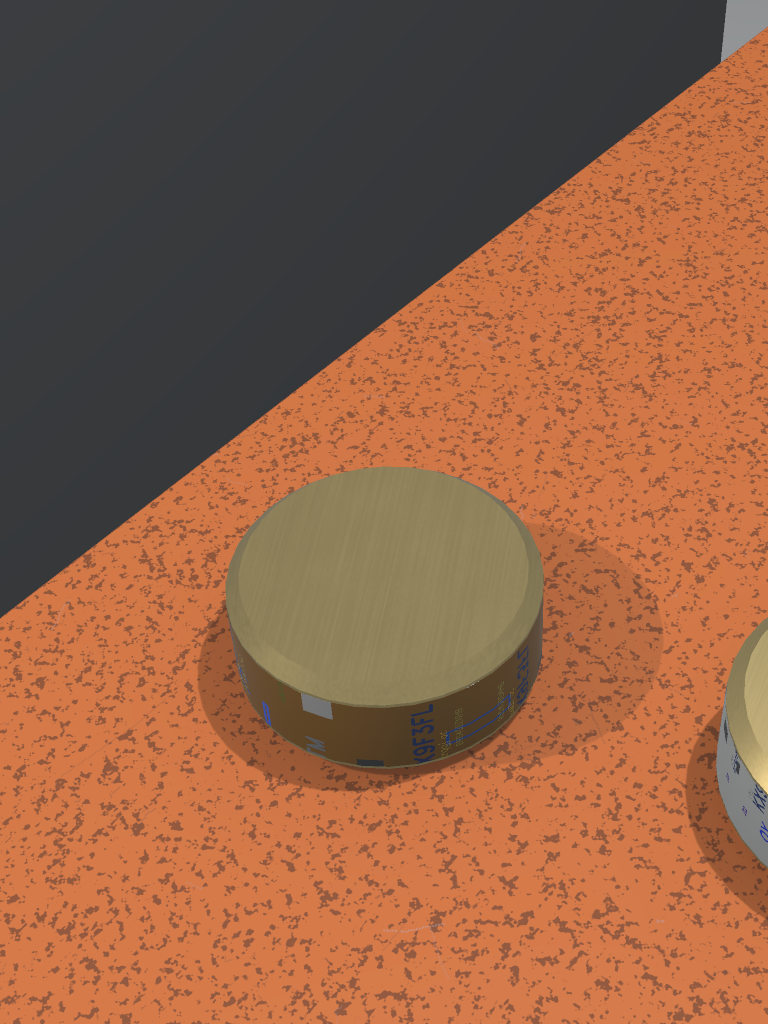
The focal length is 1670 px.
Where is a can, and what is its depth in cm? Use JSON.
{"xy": [386, 616], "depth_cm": 43.1}
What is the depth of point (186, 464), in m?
0.96
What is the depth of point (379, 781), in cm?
43.7
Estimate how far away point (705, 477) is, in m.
0.51
